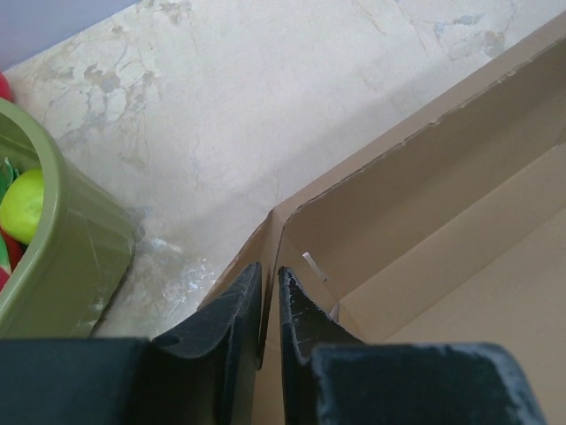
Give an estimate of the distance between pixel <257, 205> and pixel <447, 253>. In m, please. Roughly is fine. 0.20
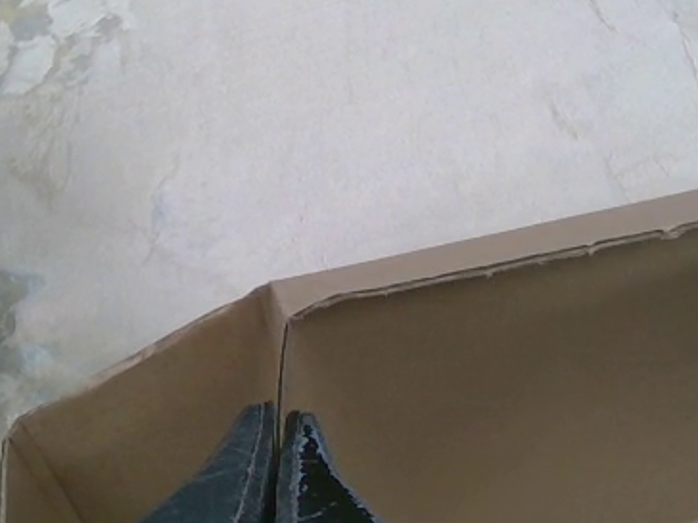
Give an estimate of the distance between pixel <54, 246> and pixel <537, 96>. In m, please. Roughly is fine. 0.27
